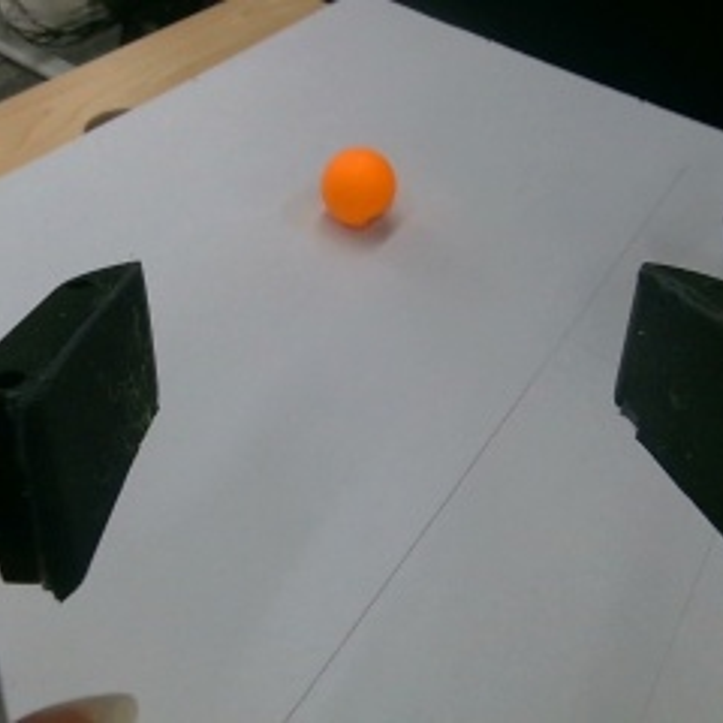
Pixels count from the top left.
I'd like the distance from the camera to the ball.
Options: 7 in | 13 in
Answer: 13 in
